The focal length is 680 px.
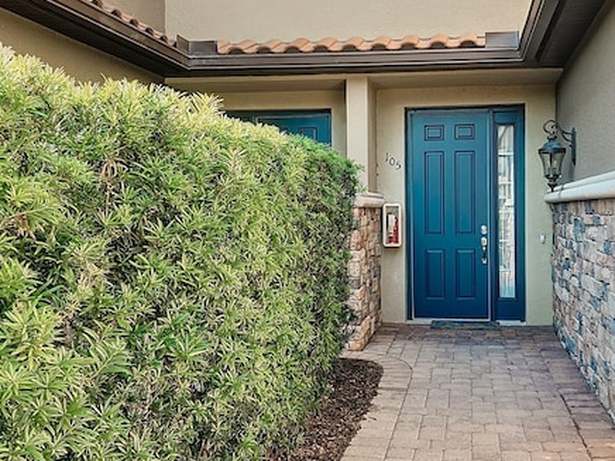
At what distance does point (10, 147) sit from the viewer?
1696 mm

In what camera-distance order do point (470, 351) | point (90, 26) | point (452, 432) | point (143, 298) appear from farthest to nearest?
point (470, 351) → point (90, 26) → point (452, 432) → point (143, 298)

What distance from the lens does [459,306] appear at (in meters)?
8.30

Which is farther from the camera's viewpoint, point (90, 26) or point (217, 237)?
point (90, 26)

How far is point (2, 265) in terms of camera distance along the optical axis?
5.33ft

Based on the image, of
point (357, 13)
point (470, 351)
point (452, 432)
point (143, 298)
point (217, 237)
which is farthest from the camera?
point (357, 13)

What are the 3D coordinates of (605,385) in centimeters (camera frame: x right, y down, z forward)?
(213, 111, 473)

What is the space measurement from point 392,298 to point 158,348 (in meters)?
6.24

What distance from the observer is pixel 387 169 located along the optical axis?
27.5 feet

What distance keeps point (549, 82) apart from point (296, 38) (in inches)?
122

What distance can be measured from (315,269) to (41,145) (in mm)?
2898

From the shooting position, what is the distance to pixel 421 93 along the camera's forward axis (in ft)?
27.0

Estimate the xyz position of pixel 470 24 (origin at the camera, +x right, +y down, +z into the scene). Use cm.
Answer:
(194, -246, 792)

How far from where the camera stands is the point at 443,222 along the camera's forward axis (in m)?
8.28

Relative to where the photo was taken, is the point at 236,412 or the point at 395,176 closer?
the point at 236,412

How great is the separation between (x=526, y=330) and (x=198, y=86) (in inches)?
193

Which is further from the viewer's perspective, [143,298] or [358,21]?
[358,21]

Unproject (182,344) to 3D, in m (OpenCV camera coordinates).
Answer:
(-0.44, 0.41, 2.48)

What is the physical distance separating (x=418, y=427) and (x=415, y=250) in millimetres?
3951

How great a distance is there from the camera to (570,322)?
650cm

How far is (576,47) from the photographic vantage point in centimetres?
628

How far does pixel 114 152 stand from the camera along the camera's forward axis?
2.14 meters

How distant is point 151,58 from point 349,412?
413 cm
